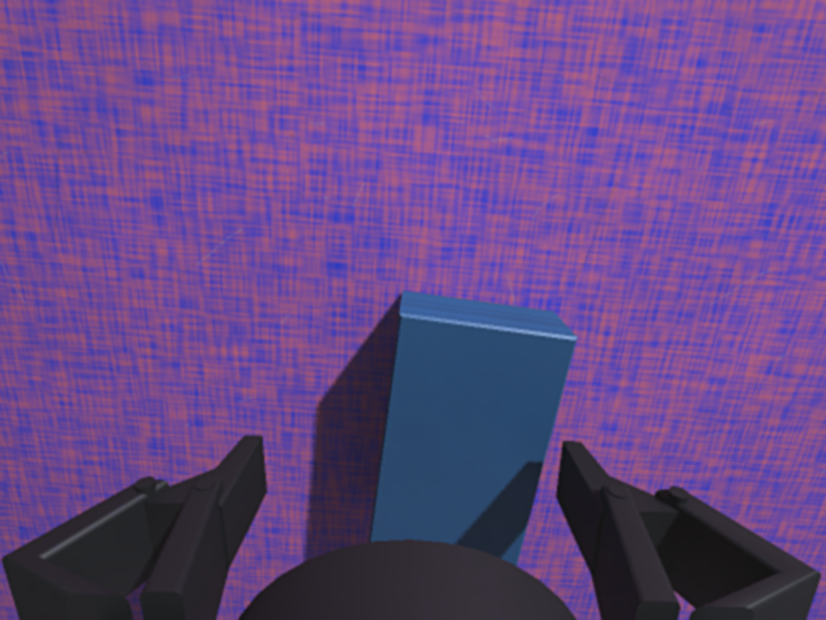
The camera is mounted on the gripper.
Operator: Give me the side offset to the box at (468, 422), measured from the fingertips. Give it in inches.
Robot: right 0.7 inches
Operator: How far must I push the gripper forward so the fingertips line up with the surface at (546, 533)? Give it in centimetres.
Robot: approx. 3.5 centimetres
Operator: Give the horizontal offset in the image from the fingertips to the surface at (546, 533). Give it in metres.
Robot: right 0.057 metres
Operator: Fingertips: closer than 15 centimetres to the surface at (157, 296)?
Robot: yes
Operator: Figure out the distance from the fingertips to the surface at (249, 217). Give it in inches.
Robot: approx. 3.9 inches
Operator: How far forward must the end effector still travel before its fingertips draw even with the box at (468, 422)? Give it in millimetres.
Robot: approx. 7 millimetres
